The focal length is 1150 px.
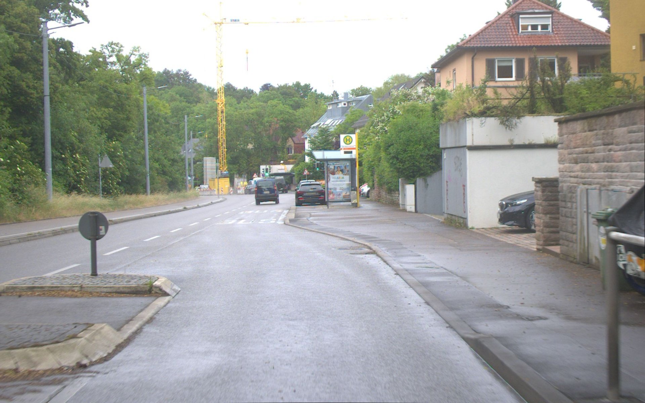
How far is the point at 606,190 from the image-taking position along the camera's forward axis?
17.4 meters

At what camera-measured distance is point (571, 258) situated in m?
19.8

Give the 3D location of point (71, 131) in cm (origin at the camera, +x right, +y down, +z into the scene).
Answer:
(-1334, -352, 6159)

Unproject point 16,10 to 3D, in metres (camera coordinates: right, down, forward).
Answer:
(-16.24, -9.94, 61.62)

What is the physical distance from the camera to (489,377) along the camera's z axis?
9.04m

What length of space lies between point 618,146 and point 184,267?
24.7 feet

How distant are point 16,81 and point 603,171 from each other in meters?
42.3

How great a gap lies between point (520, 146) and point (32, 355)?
23.0 metres

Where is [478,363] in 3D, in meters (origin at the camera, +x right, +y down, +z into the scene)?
(1.31, 1.37, 9.58)

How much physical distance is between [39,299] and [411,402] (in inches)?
300

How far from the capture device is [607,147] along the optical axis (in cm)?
1739

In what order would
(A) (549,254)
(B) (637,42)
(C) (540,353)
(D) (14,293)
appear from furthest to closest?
1. (B) (637,42)
2. (A) (549,254)
3. (D) (14,293)
4. (C) (540,353)

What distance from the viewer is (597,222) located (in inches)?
704

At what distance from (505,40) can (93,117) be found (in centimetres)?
2413

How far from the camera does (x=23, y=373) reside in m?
8.78

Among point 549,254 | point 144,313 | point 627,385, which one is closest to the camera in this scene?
point 627,385

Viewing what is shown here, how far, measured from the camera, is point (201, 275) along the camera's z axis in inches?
718

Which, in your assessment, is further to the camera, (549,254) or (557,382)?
(549,254)

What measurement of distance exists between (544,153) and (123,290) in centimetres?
1810

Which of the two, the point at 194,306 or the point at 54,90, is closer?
the point at 194,306

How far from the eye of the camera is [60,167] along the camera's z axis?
52058mm

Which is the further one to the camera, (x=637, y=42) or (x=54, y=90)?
(x=54, y=90)

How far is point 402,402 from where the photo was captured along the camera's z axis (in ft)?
26.1
